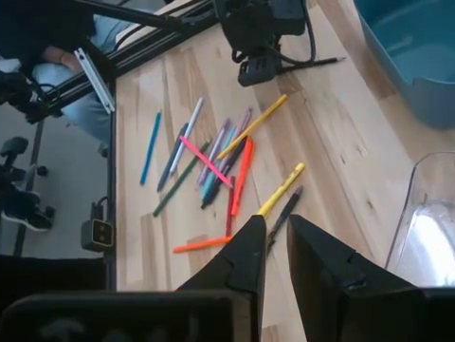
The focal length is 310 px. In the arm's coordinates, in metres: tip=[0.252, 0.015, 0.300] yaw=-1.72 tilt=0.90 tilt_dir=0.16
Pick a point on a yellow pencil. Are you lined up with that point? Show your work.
Yellow pencil: at (275, 105)
Where the gripper would land if lowered straight down: (348, 303)
Offset right in the image ~ -0.075 m
Offset up in the image ~ 0.317 m
Image right, in the arm's axes = (cos(yaw), sin(yaw)) = (cos(-1.72), sin(-1.72)) = (-0.149, -0.989)
Image up, in the arm's axes = (-sin(yaw), cos(yaw)) = (0.989, -0.149)
Move = offset right * image right + offset up * image up = -0.075 * (-0.149, -0.989) + 0.317 * (0.989, -0.149) = (0.325, 0.027) m
New position = tip + move = (0.252, 0.015) + (0.325, 0.027) = (0.577, 0.042) m
Length of the move = sqrt(0.325**2 + 0.027**2) = 0.326 m
Lined up (within 0.02 m)? 0.326 >= 0.02, so no
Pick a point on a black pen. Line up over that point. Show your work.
Black pen: at (294, 199)
Where the gripper would land if lowered straight down: (348, 303)
Offset right in the image ~ -0.054 m
Offset up in the image ~ 0.139 m
Image right, in the arm's axes = (cos(yaw), sin(yaw)) = (cos(-1.72), sin(-1.72)) = (-0.149, -0.989)
Image up, in the arm's axes = (-sin(yaw), cos(yaw)) = (0.989, -0.149)
Move = offset right * image right + offset up * image up = -0.054 * (-0.149, -0.989) + 0.139 * (0.989, -0.149) = (0.146, 0.033) m
New position = tip + move = (0.252, 0.015) + (0.146, 0.033) = (0.398, 0.048) m
Length of the move = sqrt(0.146**2 + 0.033**2) = 0.150 m
Lined up before moving (within 0.02 m)? 0.150 >= 0.02, so no
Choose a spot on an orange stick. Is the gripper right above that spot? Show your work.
Orange stick: at (208, 243)
Where the gripper would land if lowered straight down: (348, 303)
Offset right in the image ~ -0.192 m
Offset up in the image ~ 0.088 m
Image right, in the arm's axes = (cos(yaw), sin(yaw)) = (cos(-1.72), sin(-1.72)) = (-0.149, -0.989)
Image up, in the arm's axes = (-sin(yaw), cos(yaw)) = (0.989, -0.149)
Move = offset right * image right + offset up * image up = -0.192 * (-0.149, -0.989) + 0.088 * (0.989, -0.149) = (0.116, 0.177) m
New position = tip + move = (0.252, 0.015) + (0.116, 0.177) = (0.368, 0.192) m
Length of the move = sqrt(0.116**2 + 0.177**2) = 0.212 m
Lined up (within 0.02 m)? 0.212 >= 0.02, so no
